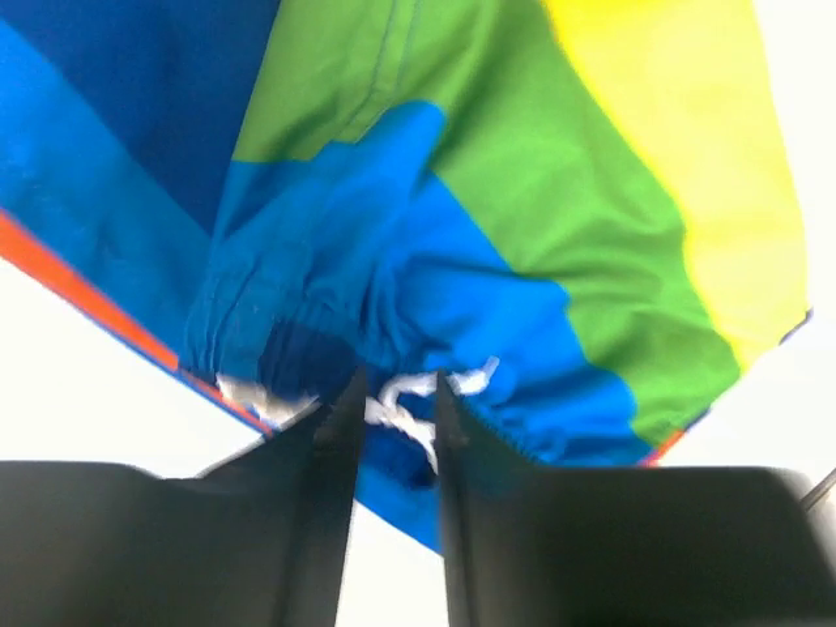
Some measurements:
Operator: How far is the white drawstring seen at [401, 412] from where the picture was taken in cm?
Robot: It's 17.2 cm away.
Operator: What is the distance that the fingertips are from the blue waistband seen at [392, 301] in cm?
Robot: About 3.0 cm from the blue waistband seen at [392, 301].
